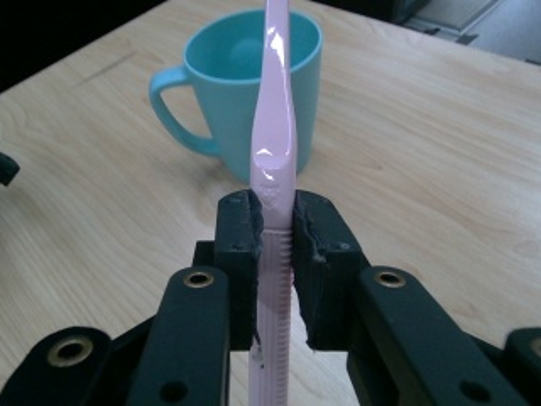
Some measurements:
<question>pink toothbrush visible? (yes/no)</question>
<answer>Yes.</answer>
